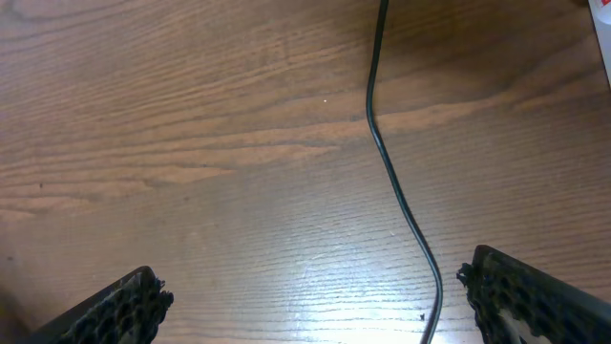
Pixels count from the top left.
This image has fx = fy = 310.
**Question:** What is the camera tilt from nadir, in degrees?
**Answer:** 15

